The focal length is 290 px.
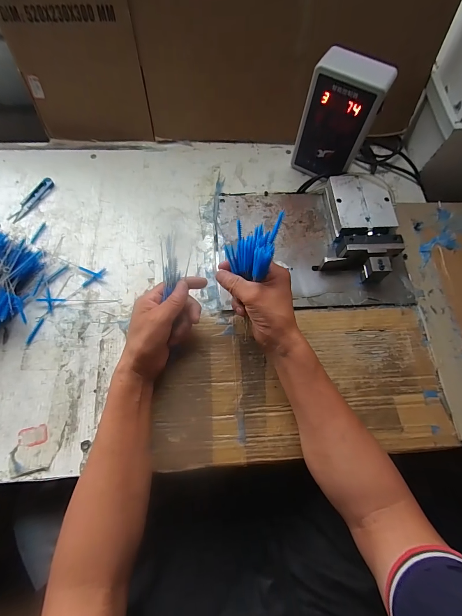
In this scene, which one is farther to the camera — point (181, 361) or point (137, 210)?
point (137, 210)

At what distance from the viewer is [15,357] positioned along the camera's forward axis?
0.423 m

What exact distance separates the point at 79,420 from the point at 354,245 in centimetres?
47.8

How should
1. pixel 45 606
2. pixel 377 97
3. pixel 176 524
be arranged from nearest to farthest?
pixel 45 606 → pixel 377 97 → pixel 176 524

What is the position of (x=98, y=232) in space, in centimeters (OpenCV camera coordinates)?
(-23.6, -13.3, 51.1)

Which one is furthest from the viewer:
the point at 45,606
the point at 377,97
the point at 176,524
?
the point at 176,524

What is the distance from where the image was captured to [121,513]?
1.032 ft

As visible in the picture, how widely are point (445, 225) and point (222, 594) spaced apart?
0.701 metres

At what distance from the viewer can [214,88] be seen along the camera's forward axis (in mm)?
563

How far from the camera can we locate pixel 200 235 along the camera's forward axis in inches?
20.22

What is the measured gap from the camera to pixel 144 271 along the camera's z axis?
486 millimetres

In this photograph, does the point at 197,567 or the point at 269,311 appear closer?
the point at 269,311

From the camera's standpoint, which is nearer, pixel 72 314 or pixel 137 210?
pixel 72 314

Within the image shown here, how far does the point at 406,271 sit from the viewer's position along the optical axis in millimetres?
496

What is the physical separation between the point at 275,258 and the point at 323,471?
1.040ft

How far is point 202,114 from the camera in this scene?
59.3 centimetres

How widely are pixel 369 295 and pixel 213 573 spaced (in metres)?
0.486

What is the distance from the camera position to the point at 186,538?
457mm

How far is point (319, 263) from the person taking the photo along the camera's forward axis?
0.483m

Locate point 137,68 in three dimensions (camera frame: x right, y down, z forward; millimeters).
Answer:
(-166, -427, 513)

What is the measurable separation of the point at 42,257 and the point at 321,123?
0.514 meters

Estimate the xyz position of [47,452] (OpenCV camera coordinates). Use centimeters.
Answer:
(-24.3, 19.0, 38.0)

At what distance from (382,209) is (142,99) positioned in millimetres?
487
